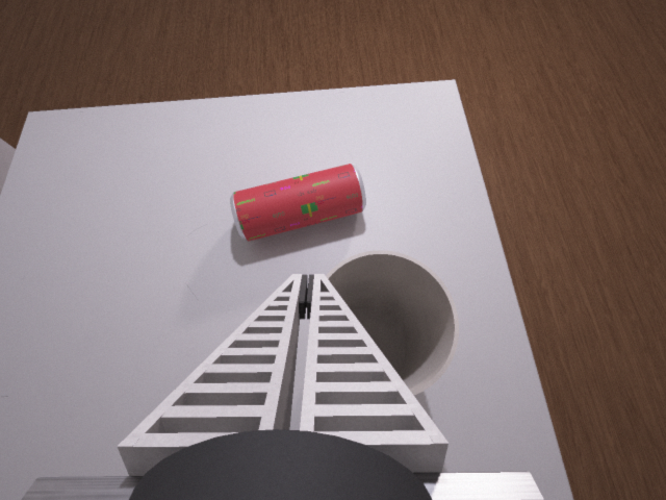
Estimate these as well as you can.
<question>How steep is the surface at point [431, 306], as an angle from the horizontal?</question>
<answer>89°</answer>
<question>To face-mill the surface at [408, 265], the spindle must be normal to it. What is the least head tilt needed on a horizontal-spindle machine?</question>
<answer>1°</answer>
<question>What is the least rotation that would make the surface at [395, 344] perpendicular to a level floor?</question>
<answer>90°</answer>
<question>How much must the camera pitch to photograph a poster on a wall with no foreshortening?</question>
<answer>68°</answer>
